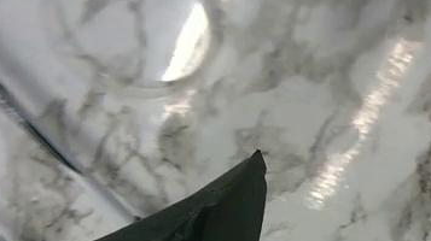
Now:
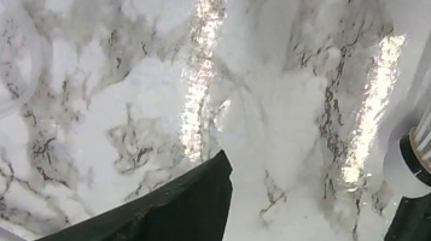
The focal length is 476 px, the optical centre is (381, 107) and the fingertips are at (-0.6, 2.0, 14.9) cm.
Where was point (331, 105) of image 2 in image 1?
out of view
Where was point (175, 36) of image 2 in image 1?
[327, 64]
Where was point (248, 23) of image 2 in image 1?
[391, 66]
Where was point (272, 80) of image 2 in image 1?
[394, 117]
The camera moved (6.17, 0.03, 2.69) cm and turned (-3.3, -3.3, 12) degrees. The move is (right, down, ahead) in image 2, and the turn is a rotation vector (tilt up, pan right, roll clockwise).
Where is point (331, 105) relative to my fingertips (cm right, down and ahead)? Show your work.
In image 1: out of view, so can't triangulate
Depth by eye: about 20.0 cm
Right of the camera = (x - centre x) * depth / focal length = (331 - 381) * 20.0 / 476 = -2.1 cm
Down from the camera = (y - centre y) * depth / focal length = (105 - 107) * 20.0 / 476 = -0.1 cm
Offset = (right, down, depth) - fingertips = (-2.1, -0.1, 20.0) - (-0.6, 2.0, 14.9) = (-1.5, -2.1, 5.1) cm
Between the fingers? no
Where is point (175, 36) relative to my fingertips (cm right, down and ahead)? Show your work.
In image 1: (327, 64)
Lens distortion: small
With the camera's turn undone = (327, 64) rotated by (3.3, 3.3, -12) degrees = (344, 46)
Shift in x = 344 - 175 = 169 px
Pixels from centre = 344 - 381 = -37 px
Depth = (focal length * move right - pixels from centre * move ahead) / shift = (476 * 6.17 - (-37) * 2.69) / 169 = (2936.92 - (-99.53)) / 169 = 3036.45 / 169 = 18.0 cm
Right of the camera = (x - centre x) * depth / focal length = (175 - 381) * 18.0 / 476 = -7.8 cm
Down from the camera = (y - centre y) * depth / focal length = (36 - 107) * 18.0 / 476 = -2.7 cm
Offset = (right, down, depth) - fingertips = (-7.8, -2.7, 18.0) - (-0.6, 2.0, 14.9) = (-7.2, -4.7, 3.1) cm
Between the fingers? no
